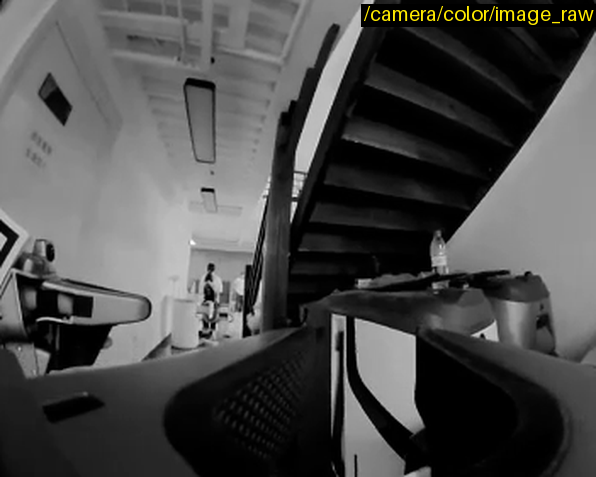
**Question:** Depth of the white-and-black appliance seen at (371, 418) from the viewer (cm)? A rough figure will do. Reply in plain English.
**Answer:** The white-and-black appliance seen at (371, 418) appears at a camera distance of 62 centimetres.

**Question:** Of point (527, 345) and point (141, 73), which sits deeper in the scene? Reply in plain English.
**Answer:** Given point (527, 345) and point (141, 73), the farther one from the lens is point (141, 73).

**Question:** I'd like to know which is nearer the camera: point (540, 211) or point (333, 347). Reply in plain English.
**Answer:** Between point (333, 347) and point (540, 211), the nearer to the camera turns out to be point (333, 347).

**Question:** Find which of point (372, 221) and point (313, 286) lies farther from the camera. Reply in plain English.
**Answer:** Looking at point (372, 221) and point (313, 286), the one further back is point (313, 286).

